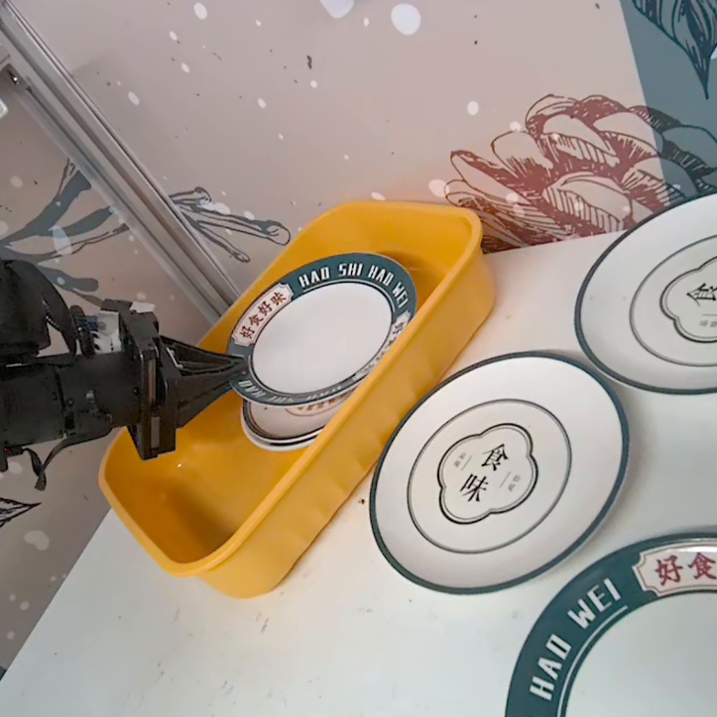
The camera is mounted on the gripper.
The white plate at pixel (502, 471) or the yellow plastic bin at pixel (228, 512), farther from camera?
yellow plastic bin

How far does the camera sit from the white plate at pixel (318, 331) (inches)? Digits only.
23.6

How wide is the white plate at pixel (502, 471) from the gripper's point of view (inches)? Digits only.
7.0

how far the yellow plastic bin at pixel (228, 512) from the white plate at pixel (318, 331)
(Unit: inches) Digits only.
6.6

